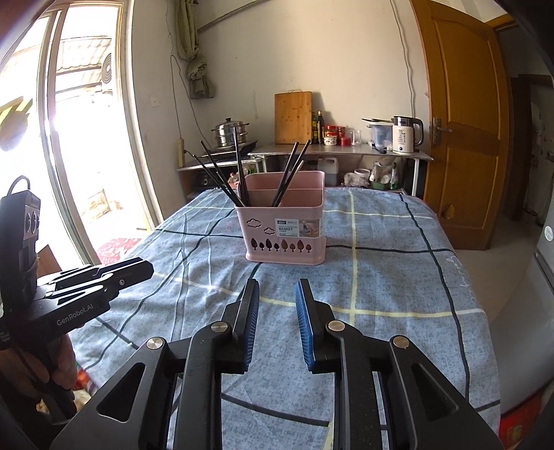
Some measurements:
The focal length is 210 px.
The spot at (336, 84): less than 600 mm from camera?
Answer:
Nope.
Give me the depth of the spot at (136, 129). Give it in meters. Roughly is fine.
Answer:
1.14
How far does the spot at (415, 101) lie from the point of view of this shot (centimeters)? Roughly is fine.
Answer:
116
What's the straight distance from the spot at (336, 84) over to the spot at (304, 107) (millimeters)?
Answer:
329
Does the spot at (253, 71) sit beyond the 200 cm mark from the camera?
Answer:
Nope.
